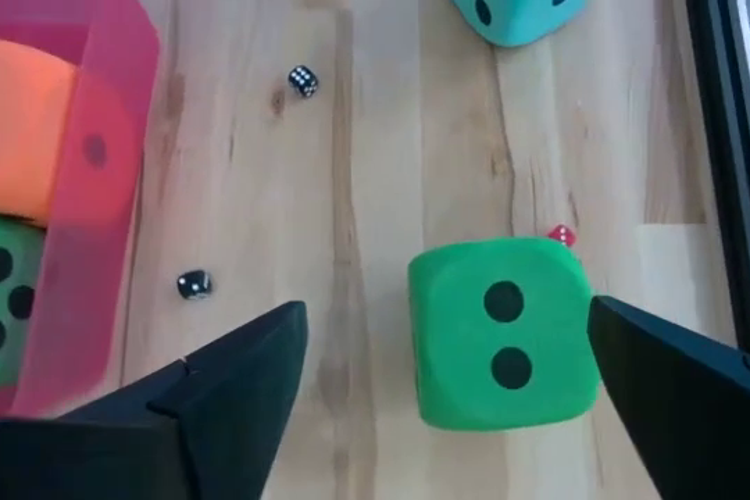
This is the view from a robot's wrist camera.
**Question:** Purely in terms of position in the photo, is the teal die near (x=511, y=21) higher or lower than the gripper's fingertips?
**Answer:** The teal die near (x=511, y=21) is higher in the photo.

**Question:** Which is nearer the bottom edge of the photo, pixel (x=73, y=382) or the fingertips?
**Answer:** Pixel (x=73, y=382) is nearer the bottom of the photo than the fingertips.

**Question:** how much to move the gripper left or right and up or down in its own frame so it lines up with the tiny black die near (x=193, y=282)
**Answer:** To center the tiny black die near (x=193, y=282) on the tool axis, the gripper moves 13.5cm to the left and 5.2cm down.

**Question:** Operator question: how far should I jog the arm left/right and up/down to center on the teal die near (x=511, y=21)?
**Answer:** Along its own axes, the gripper should go toward the teal die near (x=511, y=21) by 4.6cm to the right and 8.7cm up.

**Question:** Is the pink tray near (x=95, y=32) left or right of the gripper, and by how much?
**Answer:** The off-center distance of the pink tray near (x=95, y=32) from the gripper centerline is 17.4cm to the left.

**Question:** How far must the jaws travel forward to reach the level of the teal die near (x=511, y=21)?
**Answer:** Projected onto the approach axis, the distance from the fingertips to the teal die near (x=511, y=21) comes to 20.1cm.

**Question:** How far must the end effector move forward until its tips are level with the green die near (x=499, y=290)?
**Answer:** Measured along the approach axis, the fingertips are short of the green die near (x=499, y=290) by 7.6cm.

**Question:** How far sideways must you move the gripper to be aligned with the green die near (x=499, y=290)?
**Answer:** Seen from the wrist camera, the green die near (x=499, y=290) is offset from the fingertips by 2.5cm to the right.

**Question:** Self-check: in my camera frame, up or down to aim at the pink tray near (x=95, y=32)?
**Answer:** In the wrist camera image, pointing straight at the pink tray near (x=95, y=32) requires the gripper to move up.

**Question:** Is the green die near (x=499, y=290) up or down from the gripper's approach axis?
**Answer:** In the end effector's frame, pointing straight at the green die near (x=499, y=290) requires the gripper to move down.

